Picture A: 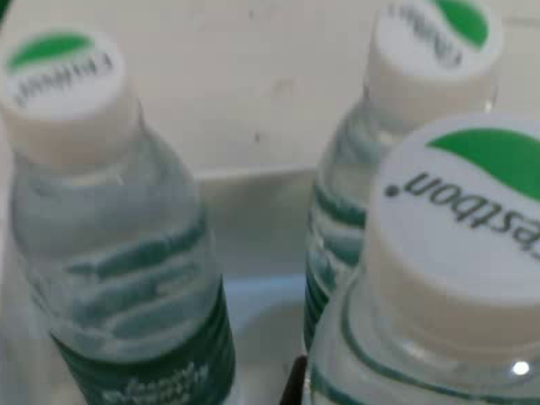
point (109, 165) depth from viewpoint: 20.3 centimeters
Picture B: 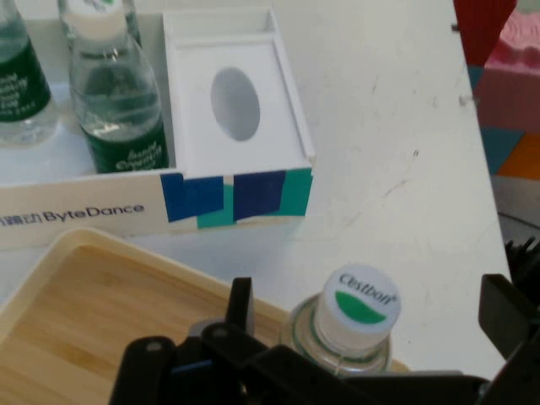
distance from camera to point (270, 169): 39.0 centimeters
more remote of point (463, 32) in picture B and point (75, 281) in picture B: Point (463, 32) in picture B
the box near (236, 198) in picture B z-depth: 41.4 centimeters
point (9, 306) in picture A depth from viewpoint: 30.0 centimeters
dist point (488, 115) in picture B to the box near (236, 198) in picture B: 80.3 centimeters
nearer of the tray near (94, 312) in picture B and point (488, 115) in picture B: The tray near (94, 312) in picture B
